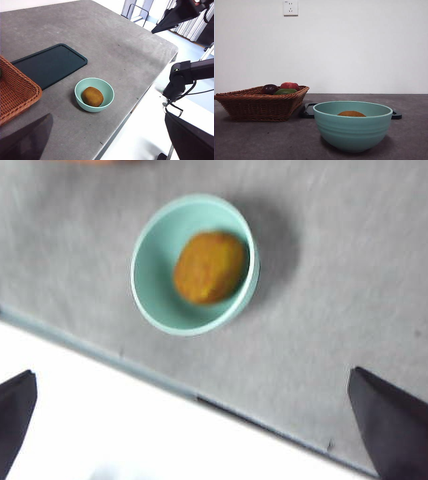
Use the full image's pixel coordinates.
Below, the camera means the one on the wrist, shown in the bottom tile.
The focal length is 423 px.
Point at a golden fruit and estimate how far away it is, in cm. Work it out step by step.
Position in the image: (210, 267)
Edge pixels: (193, 302), (227, 233)
Size in pixels = √((227 − 193)² + (302 − 233)²) = 77 px
Physical size ≈ 6.6 cm
Distance from the camera = focal length × physical size ÷ size in pixels = 423 × 6.6 ÷ 77 = 36.3 cm
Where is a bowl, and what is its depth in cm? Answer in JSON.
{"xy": [152, 296], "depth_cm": 38.4}
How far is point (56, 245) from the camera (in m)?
0.520
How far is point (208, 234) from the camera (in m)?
0.371
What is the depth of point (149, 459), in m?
0.402
